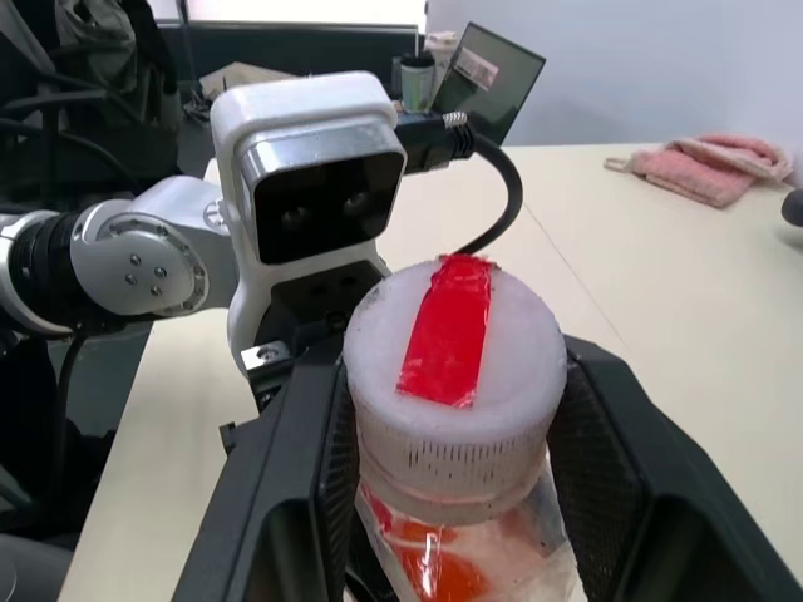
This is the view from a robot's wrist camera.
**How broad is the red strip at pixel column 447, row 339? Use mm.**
Around 11 mm.

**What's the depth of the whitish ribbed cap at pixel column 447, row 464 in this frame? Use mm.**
Around 74 mm.

